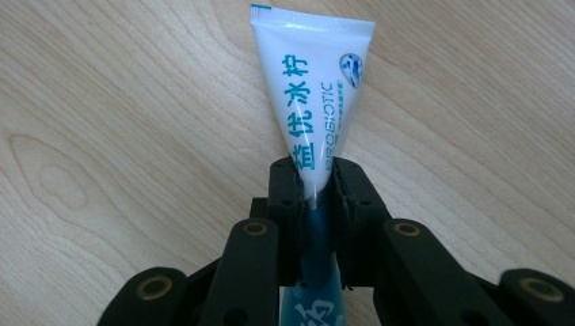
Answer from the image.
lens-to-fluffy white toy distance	not in frame
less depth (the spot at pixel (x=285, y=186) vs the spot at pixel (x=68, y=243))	the spot at pixel (x=285, y=186)
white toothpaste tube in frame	yes
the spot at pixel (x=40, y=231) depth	12 centimeters
